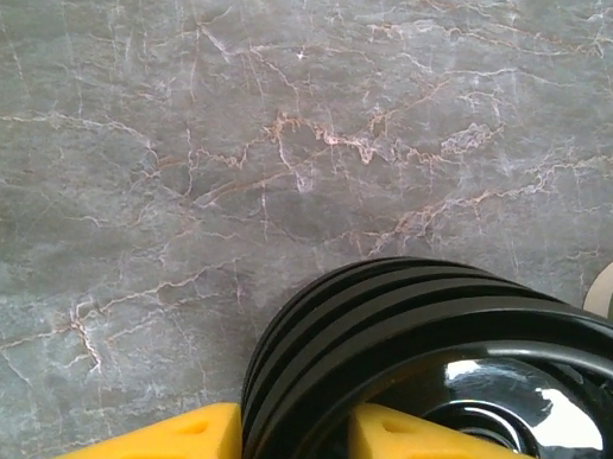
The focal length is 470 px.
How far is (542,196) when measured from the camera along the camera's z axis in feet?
0.580

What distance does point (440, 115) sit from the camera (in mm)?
174

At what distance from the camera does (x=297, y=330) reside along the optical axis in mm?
100

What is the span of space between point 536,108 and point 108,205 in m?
0.159

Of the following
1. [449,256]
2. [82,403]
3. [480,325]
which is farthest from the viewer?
[449,256]

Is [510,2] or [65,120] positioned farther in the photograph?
[510,2]

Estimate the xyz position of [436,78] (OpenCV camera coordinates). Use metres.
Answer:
(0.048, -0.055, 0.176)

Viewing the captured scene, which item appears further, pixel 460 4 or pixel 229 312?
pixel 460 4

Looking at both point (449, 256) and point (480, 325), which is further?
point (449, 256)

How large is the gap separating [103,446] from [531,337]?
69 millimetres

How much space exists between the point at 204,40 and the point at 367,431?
137 mm

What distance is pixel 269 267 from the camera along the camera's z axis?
0.500 ft

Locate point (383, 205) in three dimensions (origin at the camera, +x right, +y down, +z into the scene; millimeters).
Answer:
(26, -8, 164)

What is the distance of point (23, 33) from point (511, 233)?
17.9 centimetres

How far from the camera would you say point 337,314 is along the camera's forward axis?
0.320 feet

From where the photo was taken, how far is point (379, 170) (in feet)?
0.543

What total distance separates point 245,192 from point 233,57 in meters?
0.047

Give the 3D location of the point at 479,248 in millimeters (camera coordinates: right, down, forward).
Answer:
(61, 7, 168)

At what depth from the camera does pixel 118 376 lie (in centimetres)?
13.8

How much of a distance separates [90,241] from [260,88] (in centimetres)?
7.6

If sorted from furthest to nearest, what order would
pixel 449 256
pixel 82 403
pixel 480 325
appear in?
pixel 449 256 → pixel 82 403 → pixel 480 325

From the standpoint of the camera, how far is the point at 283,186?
0.158 meters

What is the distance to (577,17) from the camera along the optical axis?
0.632 feet
